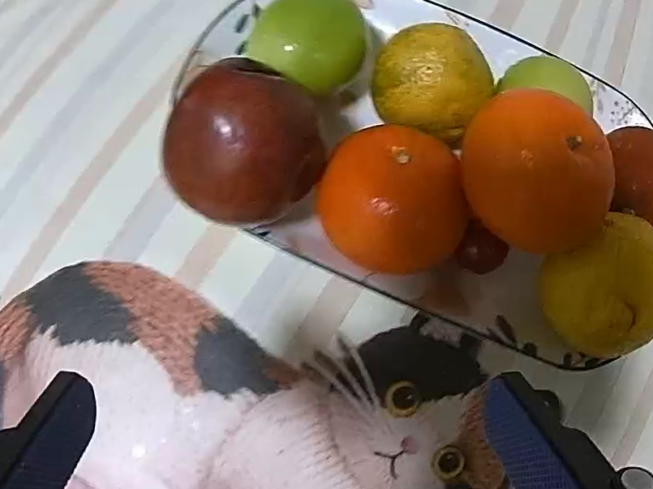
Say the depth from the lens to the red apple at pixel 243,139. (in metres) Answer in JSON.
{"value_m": 0.167}
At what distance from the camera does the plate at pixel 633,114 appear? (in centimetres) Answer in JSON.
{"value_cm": 22.2}
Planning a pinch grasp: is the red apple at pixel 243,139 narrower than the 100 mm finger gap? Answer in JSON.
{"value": true}
